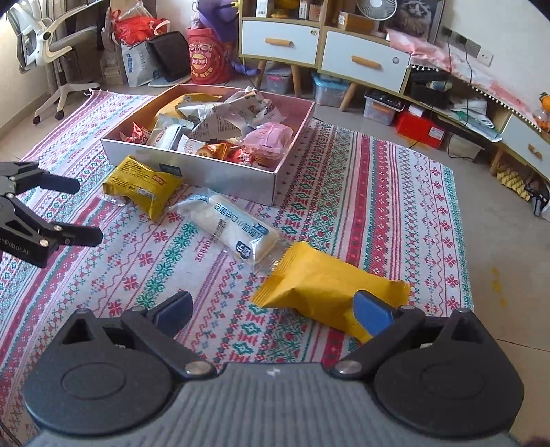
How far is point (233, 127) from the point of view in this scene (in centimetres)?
32.8

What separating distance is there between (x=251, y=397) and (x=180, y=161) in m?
0.262

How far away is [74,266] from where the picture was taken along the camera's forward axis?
0.684ft

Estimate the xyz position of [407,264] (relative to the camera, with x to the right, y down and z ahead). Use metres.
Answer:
(0.143, 0.032, 0.243)

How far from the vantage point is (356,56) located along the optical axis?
854 mm

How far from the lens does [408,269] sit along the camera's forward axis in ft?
0.784

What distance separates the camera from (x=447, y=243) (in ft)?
0.869

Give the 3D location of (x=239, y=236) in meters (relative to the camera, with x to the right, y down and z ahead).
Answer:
(-0.029, 0.002, 0.225)

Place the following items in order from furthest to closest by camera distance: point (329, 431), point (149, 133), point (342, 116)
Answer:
point (342, 116), point (149, 133), point (329, 431)

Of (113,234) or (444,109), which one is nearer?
(113,234)

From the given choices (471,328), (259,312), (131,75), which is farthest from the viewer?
(131,75)

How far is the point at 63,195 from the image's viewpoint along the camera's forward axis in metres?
0.273

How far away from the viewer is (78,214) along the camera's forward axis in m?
0.256

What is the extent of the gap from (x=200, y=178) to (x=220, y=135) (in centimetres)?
9.2

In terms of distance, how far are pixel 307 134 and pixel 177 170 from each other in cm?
20.7

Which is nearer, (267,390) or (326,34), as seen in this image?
(267,390)

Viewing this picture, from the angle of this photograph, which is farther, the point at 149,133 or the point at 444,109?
the point at 444,109

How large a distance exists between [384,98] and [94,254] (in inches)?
47.70

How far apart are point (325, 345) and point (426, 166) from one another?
0.331m

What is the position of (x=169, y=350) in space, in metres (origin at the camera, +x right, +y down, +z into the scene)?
(-0.029, 0.033, 0.062)

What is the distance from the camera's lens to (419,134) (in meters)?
1.003

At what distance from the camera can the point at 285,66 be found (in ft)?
3.558

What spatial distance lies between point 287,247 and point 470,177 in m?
1.208
